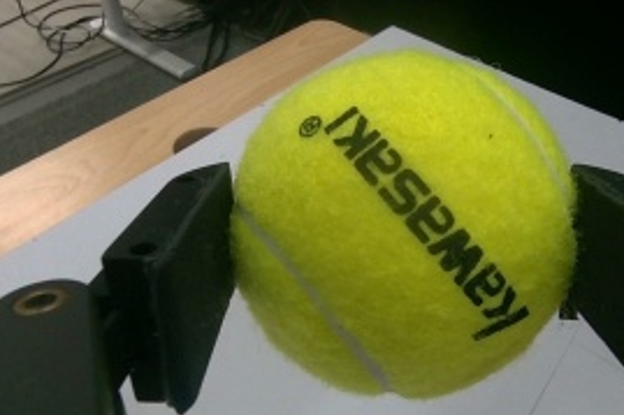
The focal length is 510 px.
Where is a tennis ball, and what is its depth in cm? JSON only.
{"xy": [402, 235], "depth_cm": 8.8}
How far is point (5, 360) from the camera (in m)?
0.061
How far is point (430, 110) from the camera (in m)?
0.090
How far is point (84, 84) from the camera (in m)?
1.637
